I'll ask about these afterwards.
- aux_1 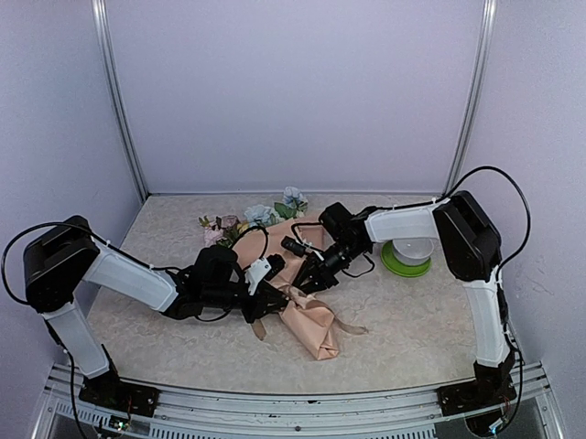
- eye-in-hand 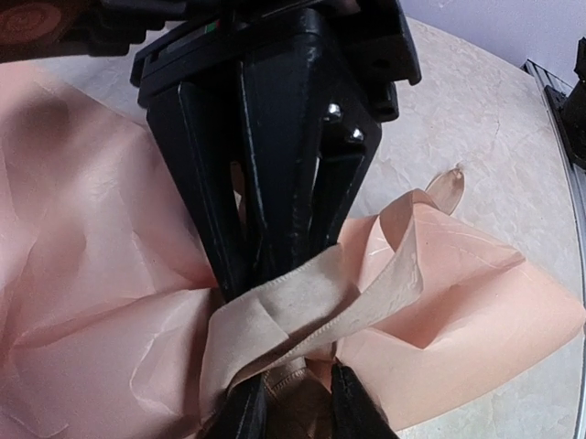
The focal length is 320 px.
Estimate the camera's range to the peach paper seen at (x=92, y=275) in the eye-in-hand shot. 4.1in
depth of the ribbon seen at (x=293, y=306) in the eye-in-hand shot 3.3in
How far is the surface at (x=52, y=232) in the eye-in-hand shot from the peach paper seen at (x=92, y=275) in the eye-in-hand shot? 0.9in
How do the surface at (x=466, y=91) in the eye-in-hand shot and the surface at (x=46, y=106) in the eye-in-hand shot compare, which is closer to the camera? The surface at (x=46, y=106) in the eye-in-hand shot
